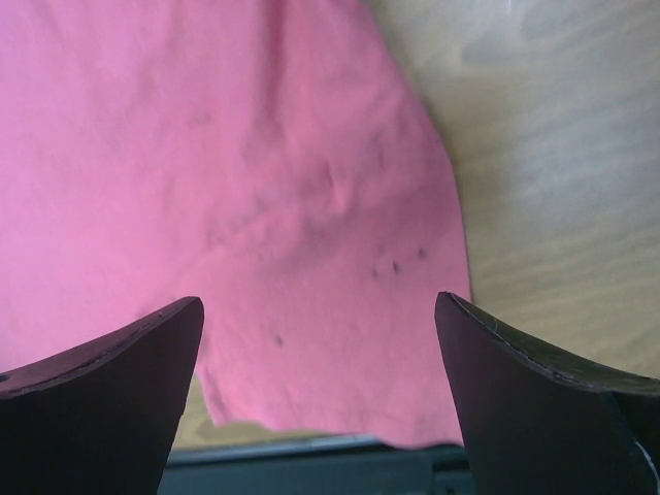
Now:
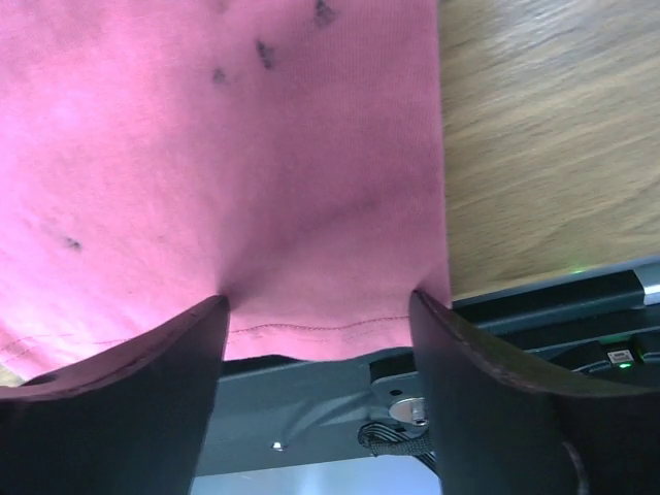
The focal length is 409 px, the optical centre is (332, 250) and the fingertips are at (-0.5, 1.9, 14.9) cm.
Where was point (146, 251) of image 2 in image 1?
[314, 351]
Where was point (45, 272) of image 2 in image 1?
[256, 355]
